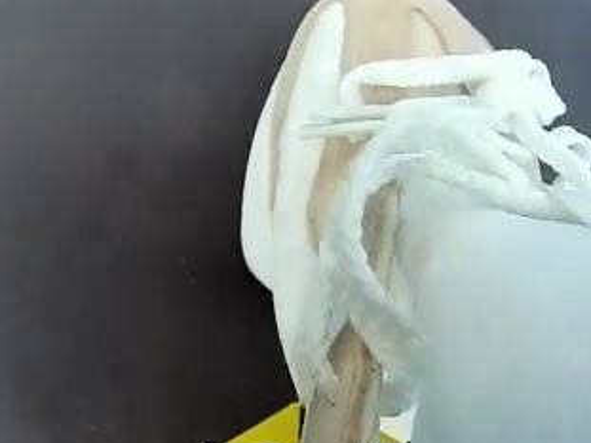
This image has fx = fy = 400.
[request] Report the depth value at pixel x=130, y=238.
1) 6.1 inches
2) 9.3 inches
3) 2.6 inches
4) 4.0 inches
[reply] 1) 6.1 inches
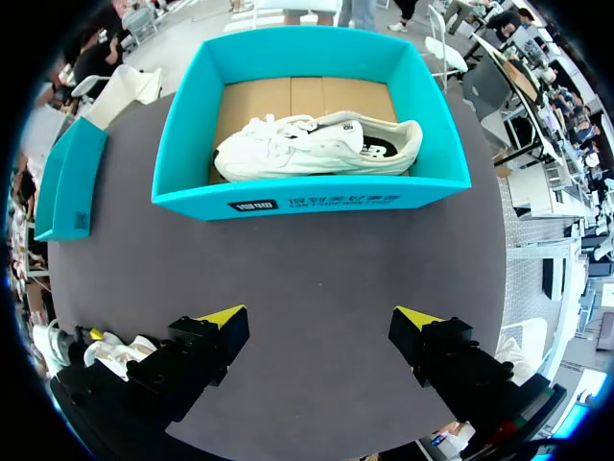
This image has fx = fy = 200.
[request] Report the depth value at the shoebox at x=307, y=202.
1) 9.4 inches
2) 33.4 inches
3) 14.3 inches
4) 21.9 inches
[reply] 1) 9.4 inches
